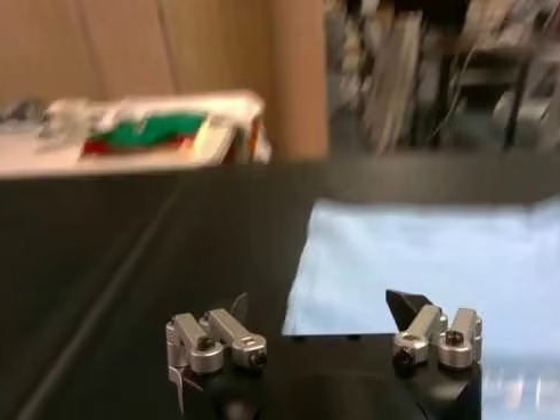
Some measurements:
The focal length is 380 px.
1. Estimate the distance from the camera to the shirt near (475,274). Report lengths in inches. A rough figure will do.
15 inches
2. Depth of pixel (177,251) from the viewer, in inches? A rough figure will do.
19 inches
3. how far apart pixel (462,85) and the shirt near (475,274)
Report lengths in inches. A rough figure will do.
150 inches
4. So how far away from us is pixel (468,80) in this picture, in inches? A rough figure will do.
140 inches
